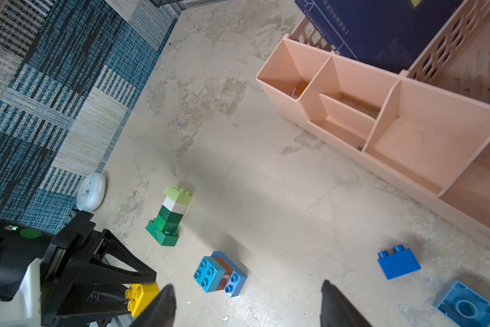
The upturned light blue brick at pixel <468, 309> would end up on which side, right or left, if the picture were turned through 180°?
left

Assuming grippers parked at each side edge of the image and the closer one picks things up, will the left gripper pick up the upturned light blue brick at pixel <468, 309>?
no

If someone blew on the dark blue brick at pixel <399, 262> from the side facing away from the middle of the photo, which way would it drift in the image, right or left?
left

